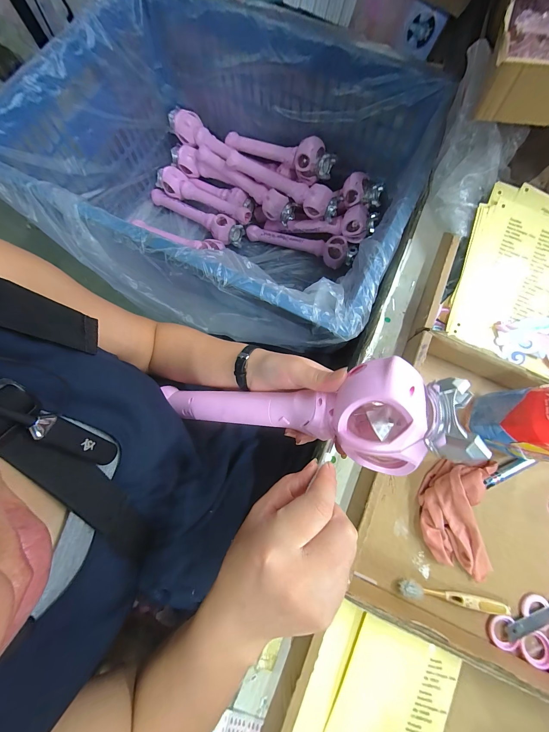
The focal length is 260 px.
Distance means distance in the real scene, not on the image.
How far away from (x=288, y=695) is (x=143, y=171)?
1190mm

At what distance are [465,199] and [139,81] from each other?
870 mm

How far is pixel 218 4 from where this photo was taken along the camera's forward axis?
0.567m

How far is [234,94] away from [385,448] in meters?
0.984

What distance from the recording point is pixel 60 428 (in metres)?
0.182

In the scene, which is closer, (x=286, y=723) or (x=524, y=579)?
(x=286, y=723)

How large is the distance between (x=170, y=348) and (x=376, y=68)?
719mm

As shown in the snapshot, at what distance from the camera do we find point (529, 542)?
35.9cm

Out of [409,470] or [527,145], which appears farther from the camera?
[527,145]

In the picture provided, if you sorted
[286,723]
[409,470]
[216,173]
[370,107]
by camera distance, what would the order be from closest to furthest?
[409,470] < [286,723] < [370,107] < [216,173]

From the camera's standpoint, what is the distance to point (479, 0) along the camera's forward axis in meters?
0.567

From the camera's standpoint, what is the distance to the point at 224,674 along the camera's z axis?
7.41 inches

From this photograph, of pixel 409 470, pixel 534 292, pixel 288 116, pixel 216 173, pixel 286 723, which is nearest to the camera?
pixel 409 470

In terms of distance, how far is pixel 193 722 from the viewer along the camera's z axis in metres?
0.206

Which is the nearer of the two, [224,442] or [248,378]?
[248,378]

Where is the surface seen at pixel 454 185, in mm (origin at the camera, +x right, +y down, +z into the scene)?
(278, -279, 405)

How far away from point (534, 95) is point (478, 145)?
80 millimetres

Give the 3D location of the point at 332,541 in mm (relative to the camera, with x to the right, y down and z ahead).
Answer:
(35, 105, 157)

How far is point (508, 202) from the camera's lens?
393 mm

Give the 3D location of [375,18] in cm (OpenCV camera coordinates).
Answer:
(20.9, -71.9, 54.4)

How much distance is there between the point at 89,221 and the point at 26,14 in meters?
0.846

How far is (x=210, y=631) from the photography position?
184 mm

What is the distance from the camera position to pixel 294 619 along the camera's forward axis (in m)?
0.157
